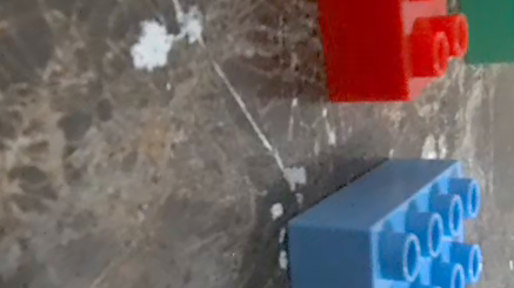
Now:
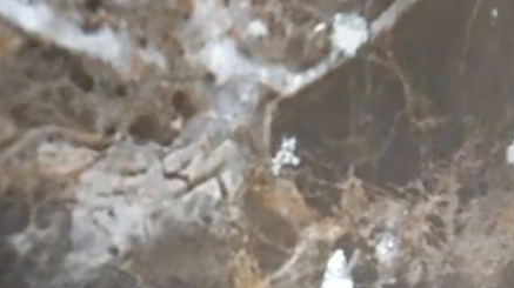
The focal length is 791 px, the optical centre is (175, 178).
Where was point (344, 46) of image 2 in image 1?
out of view
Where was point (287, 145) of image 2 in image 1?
out of view
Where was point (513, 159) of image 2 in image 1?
[144, 62]
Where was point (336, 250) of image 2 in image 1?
out of view
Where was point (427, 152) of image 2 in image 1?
out of view
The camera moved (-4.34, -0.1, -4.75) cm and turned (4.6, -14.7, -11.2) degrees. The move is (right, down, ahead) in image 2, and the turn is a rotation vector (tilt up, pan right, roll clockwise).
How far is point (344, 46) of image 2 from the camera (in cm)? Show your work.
Match in image 1: out of view, so can't triangulate
Estimated depth ≈ 13.1 cm
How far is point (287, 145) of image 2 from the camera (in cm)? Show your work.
Match in image 1: out of view, so can't triangulate
Estimated depth ≈ 12.5 cm
